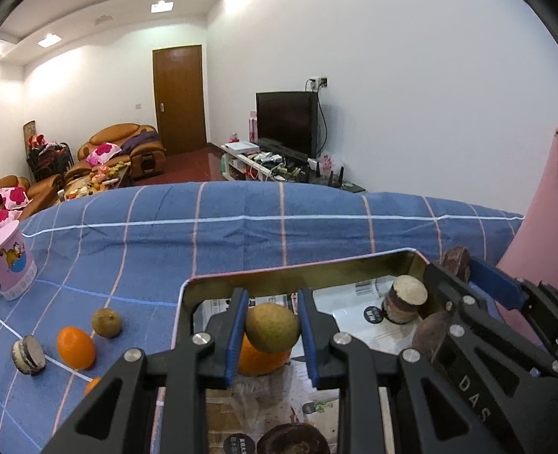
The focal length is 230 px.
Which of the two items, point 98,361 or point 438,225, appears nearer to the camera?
point 98,361

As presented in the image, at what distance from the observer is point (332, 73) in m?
1.214

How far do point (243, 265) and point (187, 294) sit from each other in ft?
0.236

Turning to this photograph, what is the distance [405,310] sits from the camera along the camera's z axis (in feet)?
0.509

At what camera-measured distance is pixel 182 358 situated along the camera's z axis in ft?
0.207

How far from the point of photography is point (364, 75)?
102.5cm

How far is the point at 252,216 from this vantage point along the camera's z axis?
22.7 centimetres

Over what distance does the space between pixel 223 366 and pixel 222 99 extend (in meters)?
3.609

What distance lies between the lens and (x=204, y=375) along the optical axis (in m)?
0.062

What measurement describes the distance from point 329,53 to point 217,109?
2.566 meters

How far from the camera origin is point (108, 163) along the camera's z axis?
2.245 meters

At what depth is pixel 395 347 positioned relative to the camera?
0.148 meters

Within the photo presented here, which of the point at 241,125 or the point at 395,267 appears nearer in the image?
the point at 395,267

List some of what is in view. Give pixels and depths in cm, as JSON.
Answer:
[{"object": "tray", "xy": [188, 292], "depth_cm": 15.0}, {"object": "green fruit", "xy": [272, 328], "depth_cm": 9.5}, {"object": "cloth", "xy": [279, 228], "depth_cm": 22.3}]

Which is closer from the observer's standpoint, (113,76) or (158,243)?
(158,243)

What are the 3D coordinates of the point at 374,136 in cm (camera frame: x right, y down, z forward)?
(52.7, -50.1, 112.6)

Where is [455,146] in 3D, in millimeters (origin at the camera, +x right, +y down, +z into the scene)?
(770, -358, 740)

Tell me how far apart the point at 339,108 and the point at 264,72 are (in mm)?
1086
